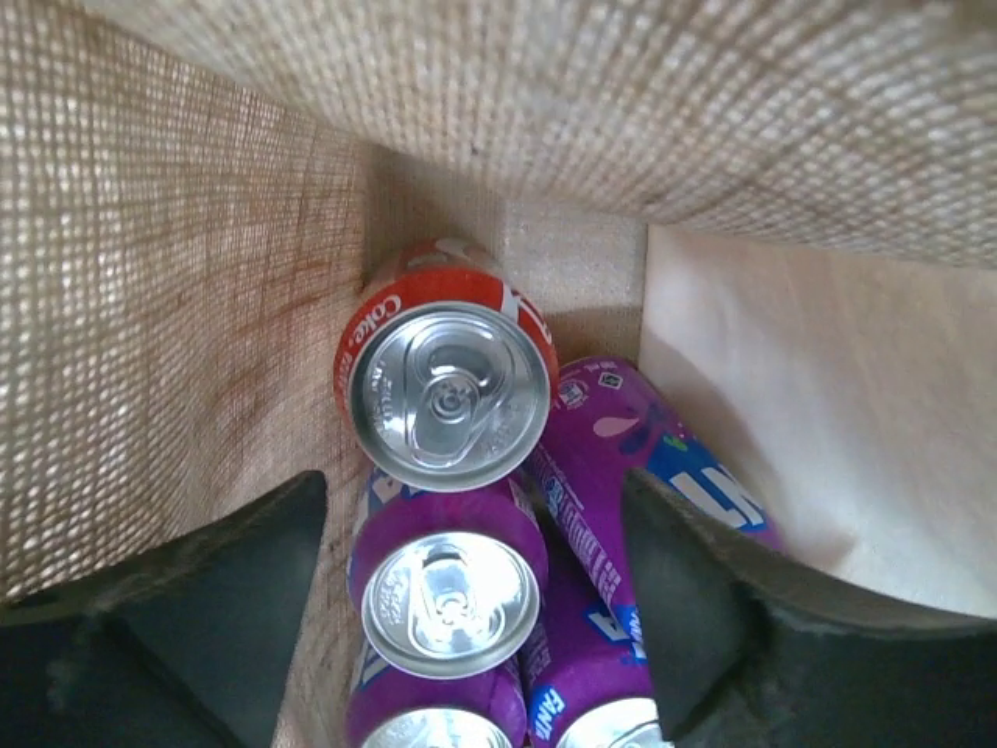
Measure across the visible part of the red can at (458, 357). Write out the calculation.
Actual size ≈ 6.0 cm
Opposite edges: (361, 445), (526, 297)
Apparent size = √((526 - 361)² + (445 - 297)²) = 222 px
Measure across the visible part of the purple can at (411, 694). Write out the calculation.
Actual size ≈ 5.9 cm
Opposite edges: (352, 694), (521, 694)
Apparent size = 521 - 352 = 169 px
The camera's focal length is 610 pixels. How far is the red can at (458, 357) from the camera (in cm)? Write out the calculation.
Distance from the camera = focal length · actual size / apparent size = 610 · 6.0 / 222 = 16.5 cm
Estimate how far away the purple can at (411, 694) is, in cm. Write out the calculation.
Distance from the camera = focal length · actual size / apparent size = 610 · 5.9 / 169 = 21.3 cm
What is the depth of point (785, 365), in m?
0.19
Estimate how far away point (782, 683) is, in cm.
6.5
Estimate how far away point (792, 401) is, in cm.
19.6
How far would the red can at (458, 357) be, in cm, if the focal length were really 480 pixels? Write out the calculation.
Distance from the camera = focal length · actual size / apparent size = 480 · 6.0 / 222 = 13.0 cm
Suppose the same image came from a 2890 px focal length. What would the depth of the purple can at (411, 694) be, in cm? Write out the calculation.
Distance from the camera = focal length · actual size / apparent size = 2890 · 5.9 / 169 = 100.9 cm
